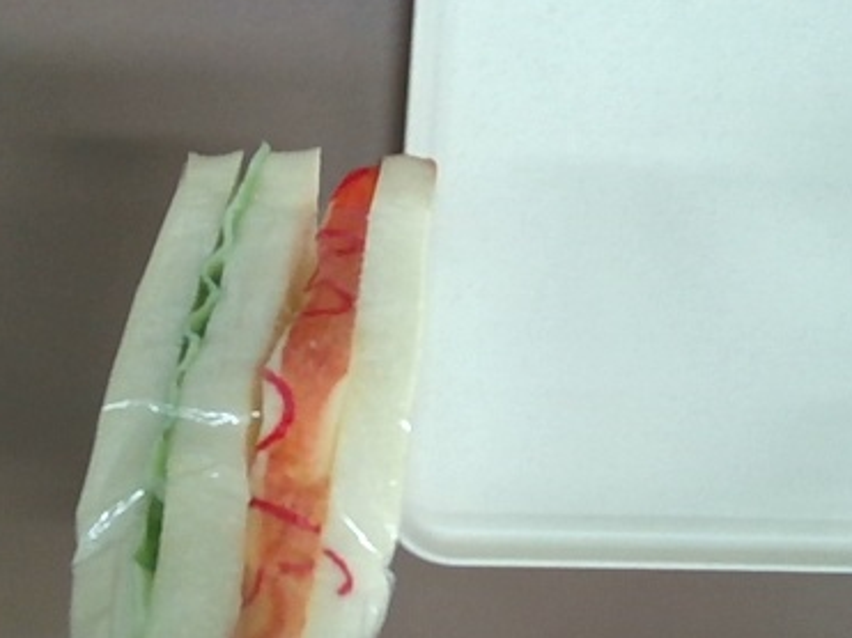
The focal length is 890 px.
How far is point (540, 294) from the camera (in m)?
0.341
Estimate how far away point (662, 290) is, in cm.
34.1
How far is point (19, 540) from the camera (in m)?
0.378
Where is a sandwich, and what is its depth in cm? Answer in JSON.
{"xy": [242, 496], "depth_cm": 12.9}
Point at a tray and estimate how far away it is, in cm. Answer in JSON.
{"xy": [747, 106], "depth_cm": 31.6}
